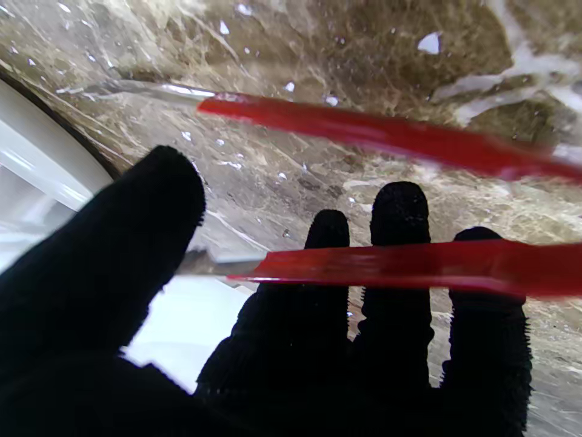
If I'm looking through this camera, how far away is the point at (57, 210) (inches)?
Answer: 25.3 inches
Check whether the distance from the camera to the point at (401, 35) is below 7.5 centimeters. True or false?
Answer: false
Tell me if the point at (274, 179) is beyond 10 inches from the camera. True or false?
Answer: false
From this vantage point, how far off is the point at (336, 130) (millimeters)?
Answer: 133 millimeters
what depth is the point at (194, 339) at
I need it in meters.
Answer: 0.580 meters
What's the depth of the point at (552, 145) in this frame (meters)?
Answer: 0.099 meters
